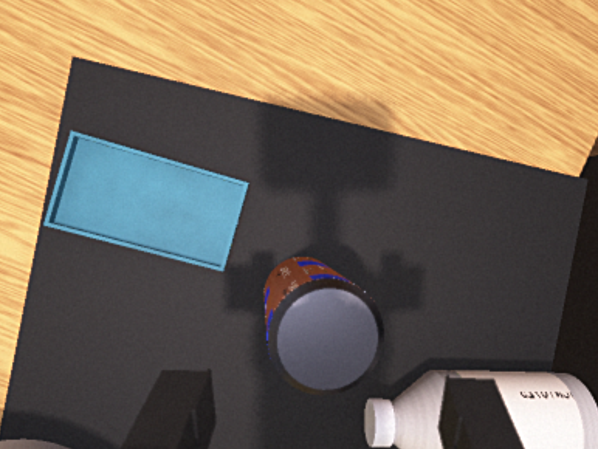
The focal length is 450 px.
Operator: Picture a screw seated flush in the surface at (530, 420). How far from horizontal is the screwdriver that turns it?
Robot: ~64°.
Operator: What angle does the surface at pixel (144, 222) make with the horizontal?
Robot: ~0°.
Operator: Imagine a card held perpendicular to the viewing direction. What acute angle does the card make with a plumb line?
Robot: ~85°.
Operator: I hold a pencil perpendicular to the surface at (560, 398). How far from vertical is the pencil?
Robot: ~50°.
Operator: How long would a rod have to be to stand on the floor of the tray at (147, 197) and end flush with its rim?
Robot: ~8 mm.
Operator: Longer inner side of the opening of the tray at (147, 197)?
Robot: ~112 mm.
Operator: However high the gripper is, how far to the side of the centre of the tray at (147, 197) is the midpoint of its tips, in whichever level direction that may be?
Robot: ~108 mm.
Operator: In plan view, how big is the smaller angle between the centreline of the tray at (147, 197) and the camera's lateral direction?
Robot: ~16°.
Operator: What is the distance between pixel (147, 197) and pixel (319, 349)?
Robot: ~181 mm.
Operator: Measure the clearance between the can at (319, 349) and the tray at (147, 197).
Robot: ~30 mm.
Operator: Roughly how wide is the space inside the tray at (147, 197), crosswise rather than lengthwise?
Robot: ~58 mm.
